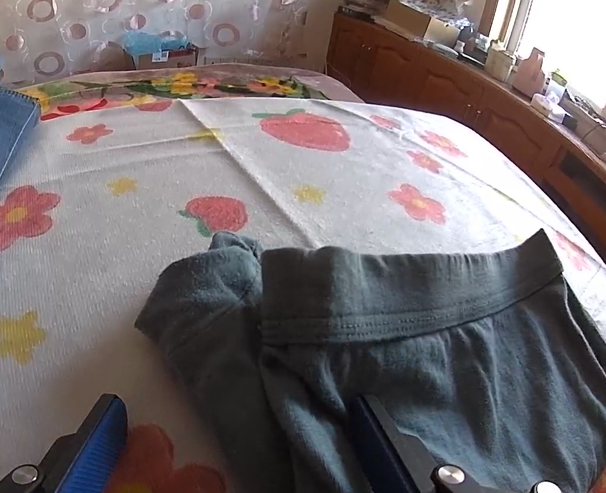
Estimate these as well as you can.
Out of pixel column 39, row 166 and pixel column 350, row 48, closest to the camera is pixel column 39, row 166.
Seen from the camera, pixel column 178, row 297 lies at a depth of 11.9cm.
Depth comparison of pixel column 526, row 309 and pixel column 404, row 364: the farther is pixel column 526, row 309.
